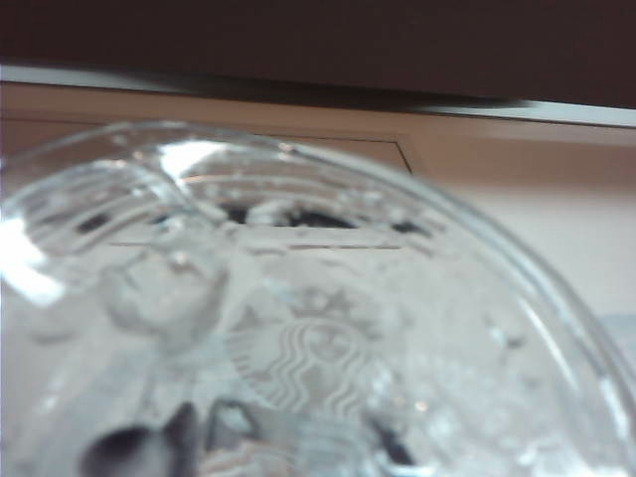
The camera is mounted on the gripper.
- Can you tell how much farther the camera is from pixel (491, 26) than from pixel (528, 272)? In cm, please.
= 7.8
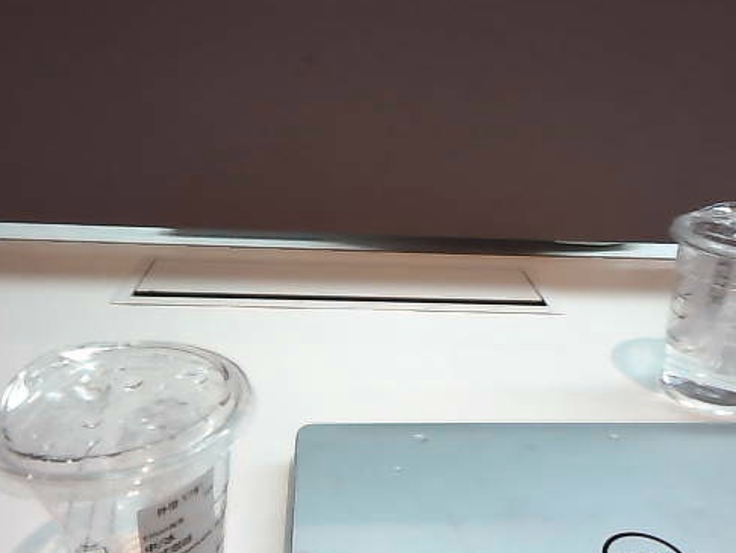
- Can you tell how much farther the camera is from pixel (177, 226) than from pixel (102, 441)? In cm, please.
= 49.0
